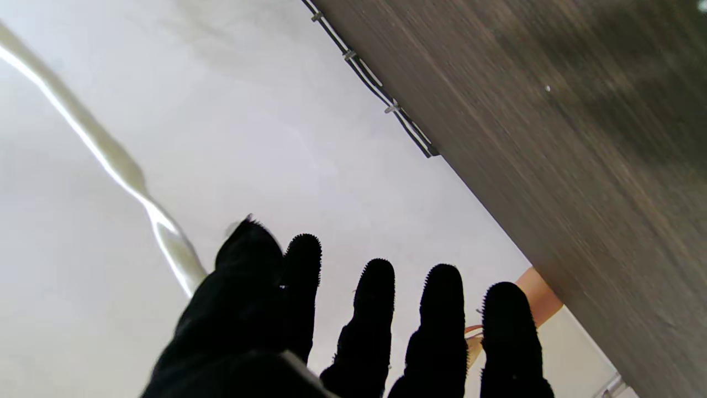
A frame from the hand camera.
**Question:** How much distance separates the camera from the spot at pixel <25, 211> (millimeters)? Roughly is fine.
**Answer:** 268

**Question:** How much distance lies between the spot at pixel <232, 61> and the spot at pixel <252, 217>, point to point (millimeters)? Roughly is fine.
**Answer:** 150

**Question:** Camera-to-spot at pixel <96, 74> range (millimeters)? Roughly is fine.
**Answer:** 272

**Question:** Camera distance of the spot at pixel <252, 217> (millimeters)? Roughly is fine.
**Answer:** 295

